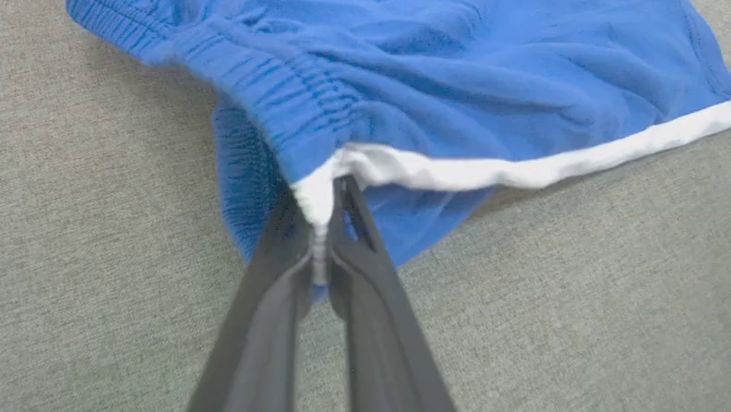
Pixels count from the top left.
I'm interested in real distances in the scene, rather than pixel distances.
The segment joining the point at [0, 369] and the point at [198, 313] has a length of 2.6 inches.
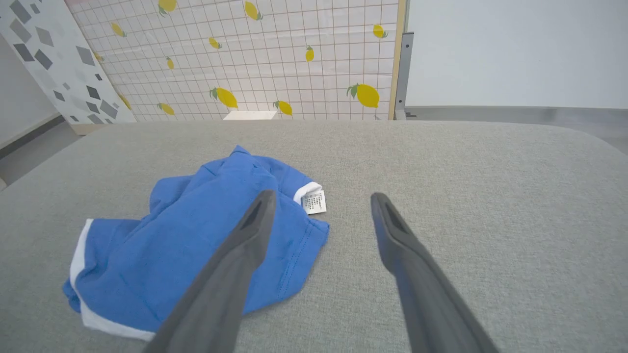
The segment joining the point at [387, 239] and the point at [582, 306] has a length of 9.0 inches.
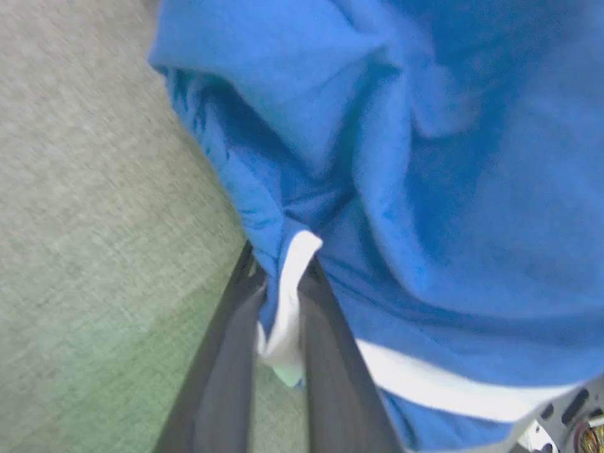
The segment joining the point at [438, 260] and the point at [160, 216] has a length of 3.3 inches.
